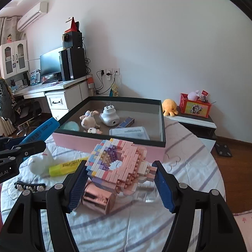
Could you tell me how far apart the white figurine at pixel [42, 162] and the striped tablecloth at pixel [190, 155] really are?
around 33.8 cm
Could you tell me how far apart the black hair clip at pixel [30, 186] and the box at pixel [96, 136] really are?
around 18.6 cm
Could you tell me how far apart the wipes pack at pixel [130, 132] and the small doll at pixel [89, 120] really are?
around 11.7 cm
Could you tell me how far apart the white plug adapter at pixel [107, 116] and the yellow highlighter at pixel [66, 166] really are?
around 18.5 cm
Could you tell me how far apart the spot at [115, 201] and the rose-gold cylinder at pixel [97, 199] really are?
around 4.6 cm
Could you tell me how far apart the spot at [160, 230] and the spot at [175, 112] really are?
around 111.7 cm
